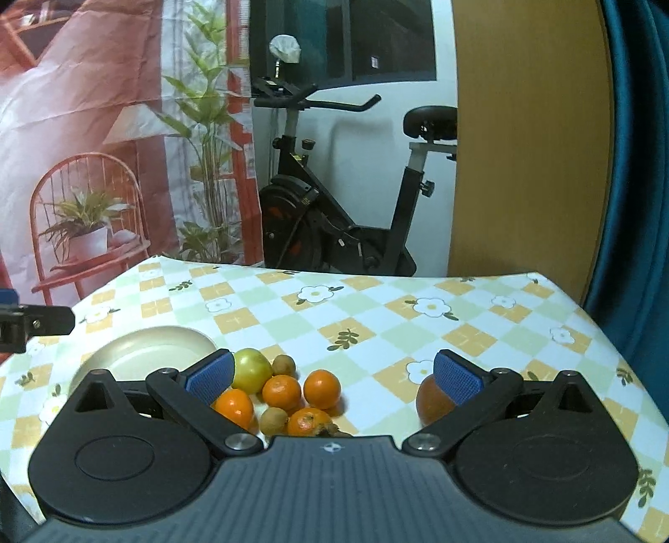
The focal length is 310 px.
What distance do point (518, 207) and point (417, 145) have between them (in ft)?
1.596

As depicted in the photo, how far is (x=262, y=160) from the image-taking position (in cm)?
153.8

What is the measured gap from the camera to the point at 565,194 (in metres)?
0.435

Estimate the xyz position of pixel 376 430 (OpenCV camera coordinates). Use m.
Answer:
(0.040, 0.136, 0.255)

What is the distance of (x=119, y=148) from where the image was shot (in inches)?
30.47

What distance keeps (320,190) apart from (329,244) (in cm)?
22.4

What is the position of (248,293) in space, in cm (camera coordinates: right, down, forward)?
(-13.8, 2.4, 50.3)

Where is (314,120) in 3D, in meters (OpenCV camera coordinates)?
(-0.090, -0.795, 1.427)

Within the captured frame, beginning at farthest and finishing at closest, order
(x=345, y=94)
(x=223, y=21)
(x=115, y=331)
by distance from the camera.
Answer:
1. (x=345, y=94)
2. (x=223, y=21)
3. (x=115, y=331)

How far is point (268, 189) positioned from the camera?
53.49 inches

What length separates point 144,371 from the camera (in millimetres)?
315

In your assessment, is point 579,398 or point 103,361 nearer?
point 579,398

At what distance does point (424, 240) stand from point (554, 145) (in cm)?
89.2

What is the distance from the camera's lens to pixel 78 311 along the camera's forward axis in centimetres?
44.7

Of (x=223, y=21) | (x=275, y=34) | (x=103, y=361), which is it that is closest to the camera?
(x=103, y=361)

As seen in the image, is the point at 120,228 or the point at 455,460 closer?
the point at 455,460

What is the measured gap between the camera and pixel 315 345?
37.6cm

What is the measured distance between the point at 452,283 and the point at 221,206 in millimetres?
952

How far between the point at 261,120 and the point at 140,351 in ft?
4.945

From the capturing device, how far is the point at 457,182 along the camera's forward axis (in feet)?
1.864

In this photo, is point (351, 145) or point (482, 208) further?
point (351, 145)

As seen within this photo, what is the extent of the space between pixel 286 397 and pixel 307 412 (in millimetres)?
36

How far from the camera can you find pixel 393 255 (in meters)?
1.104
